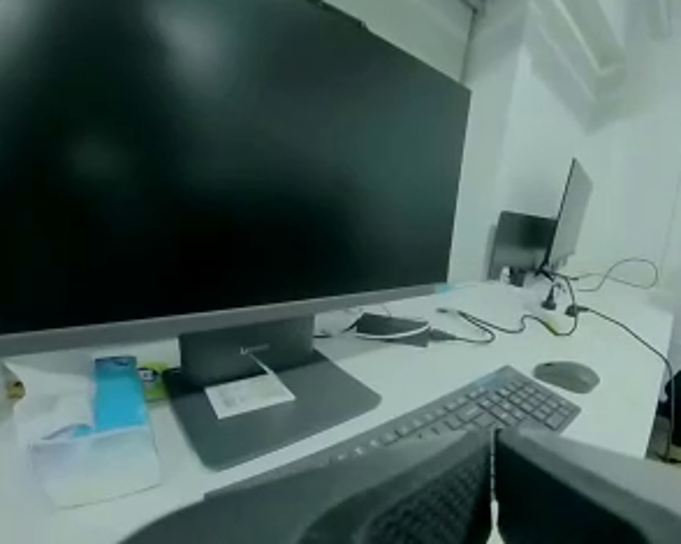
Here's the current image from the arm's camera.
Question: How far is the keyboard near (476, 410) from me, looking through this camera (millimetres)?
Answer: 374 millimetres

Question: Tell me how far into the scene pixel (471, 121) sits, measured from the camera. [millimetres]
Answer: 1084 millimetres

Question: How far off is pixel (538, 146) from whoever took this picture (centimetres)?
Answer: 115.5 centimetres

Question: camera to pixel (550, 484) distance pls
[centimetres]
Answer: 6.7 centimetres

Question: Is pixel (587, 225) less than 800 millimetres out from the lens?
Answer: no

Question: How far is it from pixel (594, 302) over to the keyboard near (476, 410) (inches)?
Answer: 35.8 inches

